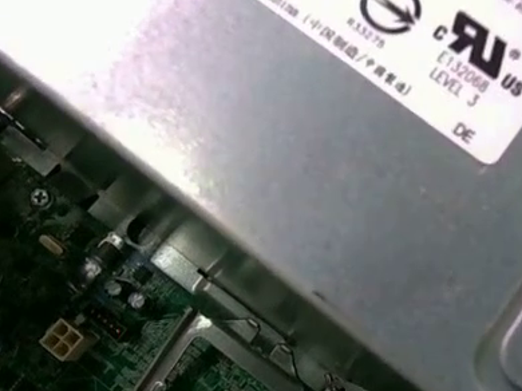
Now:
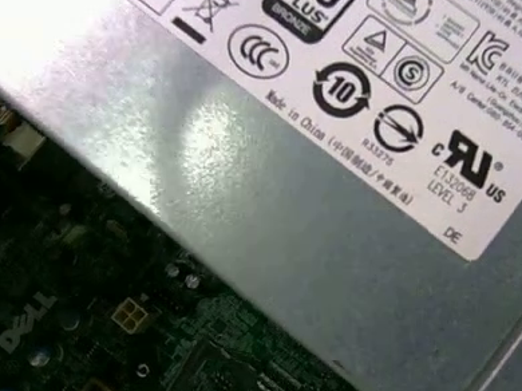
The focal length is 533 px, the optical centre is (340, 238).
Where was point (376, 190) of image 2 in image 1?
[366, 78]
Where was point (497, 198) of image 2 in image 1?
[515, 91]
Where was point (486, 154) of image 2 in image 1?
[499, 40]
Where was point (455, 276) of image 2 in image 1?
[470, 183]
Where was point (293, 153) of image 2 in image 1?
[259, 31]
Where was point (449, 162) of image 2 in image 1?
[454, 48]
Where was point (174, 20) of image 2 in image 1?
out of view
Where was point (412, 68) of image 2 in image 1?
out of view
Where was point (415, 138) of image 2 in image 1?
[412, 19]
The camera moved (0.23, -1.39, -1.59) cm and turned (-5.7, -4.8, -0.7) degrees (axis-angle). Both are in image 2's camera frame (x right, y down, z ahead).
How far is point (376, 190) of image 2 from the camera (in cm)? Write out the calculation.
Same point in image 1: (366, 78)
Lens distortion: small
With the camera's turn undone = (366, 78) rotated by (5.7, 4.8, 0.7) degrees = (415, 17)
Disparity in y = 17 - 190 = -173 px
Pixels from centre = 17 - 238 = -221 px
Depth = (focal length · move down - pixels from centre · move ahead) / disparity = (533 · (-1.39) - (-221) · (-1.59)) / (-173) = (-740.87 - 351.39) / (-173) = -1092.26 / (-173) = 6.3 cm
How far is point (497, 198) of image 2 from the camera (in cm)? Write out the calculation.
Same point in image 1: (515, 91)
Lens distortion: small
With the camera's turn undone = (515, 91) rotated by (5.7, 4.8, 0.7) degrees = (575, 29)
Disparity in y = 29 - 198 = -169 px
Pixels from centre = 29 - 238 = -209 px
Depth = (focal length · move down - pixels from centre · move ahead) / disparity = (533 · (-1.39) - (-209) · (-1.59)) / (-169) = (-740.87 - 332.31) / (-169) = -1073.18 / (-169) = 6.4 cm
